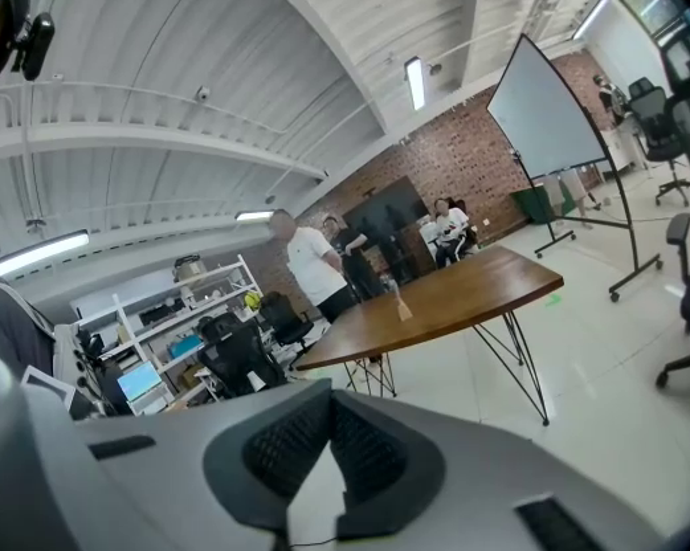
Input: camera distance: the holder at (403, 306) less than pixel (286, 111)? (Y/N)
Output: Y
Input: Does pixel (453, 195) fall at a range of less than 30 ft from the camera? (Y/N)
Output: Y
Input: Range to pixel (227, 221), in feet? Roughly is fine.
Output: Maybe 11 ft.
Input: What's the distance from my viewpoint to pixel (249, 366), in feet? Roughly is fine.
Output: Pixel (249, 366) sits about 5 ft away.
